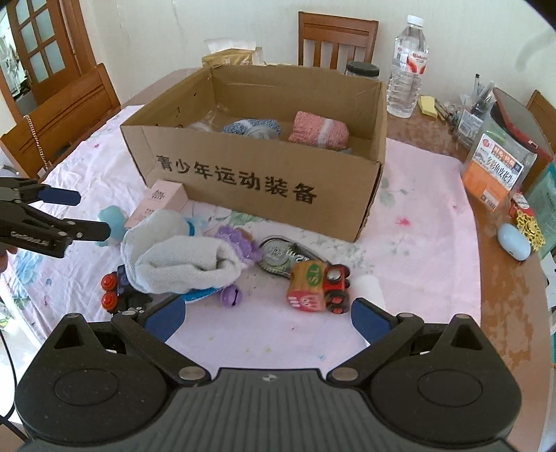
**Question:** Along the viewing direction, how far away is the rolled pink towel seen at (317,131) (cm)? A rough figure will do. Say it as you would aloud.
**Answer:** Thirty-four centimetres.

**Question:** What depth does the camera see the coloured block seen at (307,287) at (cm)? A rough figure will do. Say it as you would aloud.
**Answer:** Nineteen centimetres.

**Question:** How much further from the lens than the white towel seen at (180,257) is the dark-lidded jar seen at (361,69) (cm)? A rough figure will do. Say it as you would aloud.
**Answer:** Twenty-four centimetres.

